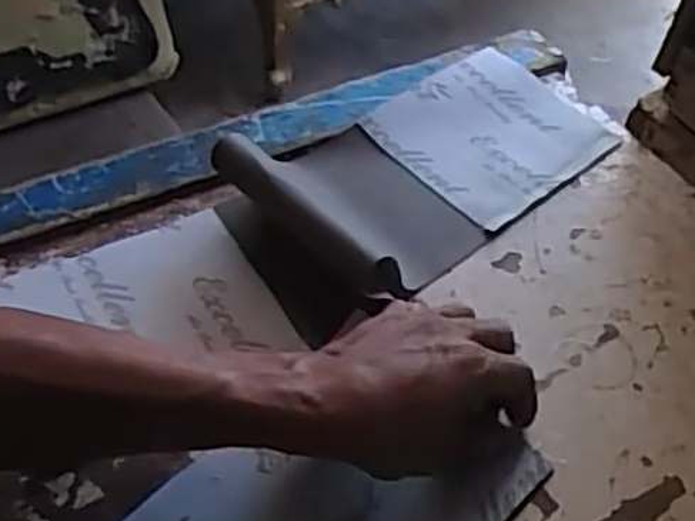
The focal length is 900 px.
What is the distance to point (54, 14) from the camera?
1.581 meters

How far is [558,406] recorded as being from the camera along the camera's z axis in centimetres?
52.6

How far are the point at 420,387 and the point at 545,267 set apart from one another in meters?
0.204

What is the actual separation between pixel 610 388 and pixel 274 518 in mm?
217

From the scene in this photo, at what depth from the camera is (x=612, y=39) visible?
2.118 meters

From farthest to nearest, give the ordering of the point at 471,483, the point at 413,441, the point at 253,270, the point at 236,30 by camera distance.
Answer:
the point at 236,30 → the point at 253,270 → the point at 471,483 → the point at 413,441

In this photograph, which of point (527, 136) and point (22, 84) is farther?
point (22, 84)

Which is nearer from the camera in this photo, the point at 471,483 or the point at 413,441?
the point at 413,441

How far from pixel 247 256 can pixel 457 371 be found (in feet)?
0.676

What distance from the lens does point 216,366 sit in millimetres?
434

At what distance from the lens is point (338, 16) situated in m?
2.161

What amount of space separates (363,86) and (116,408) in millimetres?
370

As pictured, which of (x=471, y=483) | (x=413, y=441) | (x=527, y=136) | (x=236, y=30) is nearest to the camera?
(x=413, y=441)

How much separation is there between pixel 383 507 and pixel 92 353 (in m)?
0.169

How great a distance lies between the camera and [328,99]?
69.7cm

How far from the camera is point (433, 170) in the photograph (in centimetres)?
65.8

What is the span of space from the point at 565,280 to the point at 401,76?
226mm

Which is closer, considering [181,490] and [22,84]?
[181,490]

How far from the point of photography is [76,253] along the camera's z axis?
587mm

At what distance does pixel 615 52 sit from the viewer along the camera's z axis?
211.2 cm

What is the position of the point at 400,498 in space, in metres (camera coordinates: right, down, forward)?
(0.028, 0.126, 0.474)

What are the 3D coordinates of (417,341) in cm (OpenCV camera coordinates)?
(3.5, 4.1, 45.2)

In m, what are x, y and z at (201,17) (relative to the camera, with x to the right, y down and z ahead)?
(-0.302, -0.506, 1.916)
